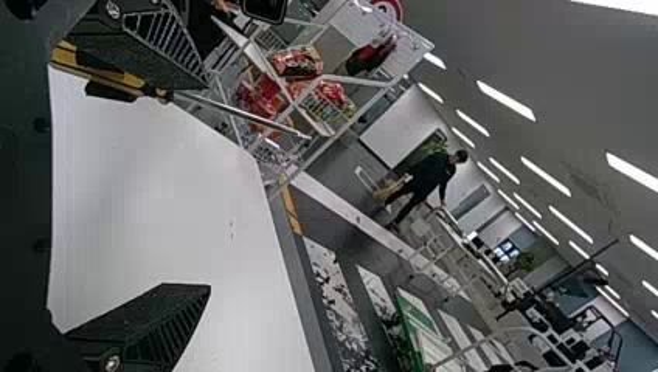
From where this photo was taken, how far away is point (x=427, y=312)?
Point (x=427, y=312) sits about 3.86 m away.
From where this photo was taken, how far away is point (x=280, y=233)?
Point (x=280, y=233) sits about 2.50 m away.
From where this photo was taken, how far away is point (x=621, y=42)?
Point (x=621, y=42) sits about 2.53 m away.
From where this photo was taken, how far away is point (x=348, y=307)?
Point (x=348, y=307) sits about 2.46 m away.
